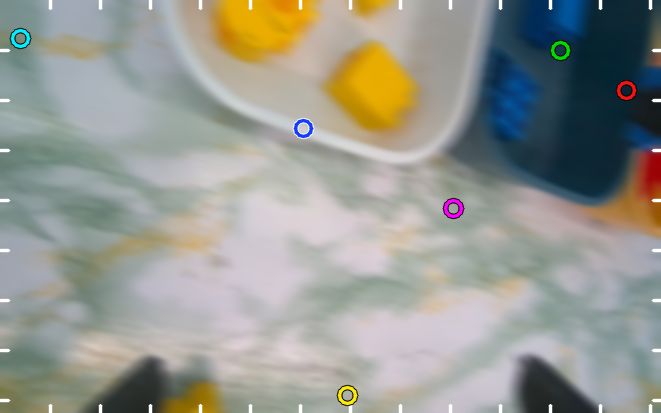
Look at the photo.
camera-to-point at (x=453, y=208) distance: 29 cm
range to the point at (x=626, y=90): 27 cm
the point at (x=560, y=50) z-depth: 31 cm
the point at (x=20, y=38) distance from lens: 17 cm
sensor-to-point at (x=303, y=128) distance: 16 cm
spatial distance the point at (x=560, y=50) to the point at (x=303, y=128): 29 cm
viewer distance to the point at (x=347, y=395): 26 cm
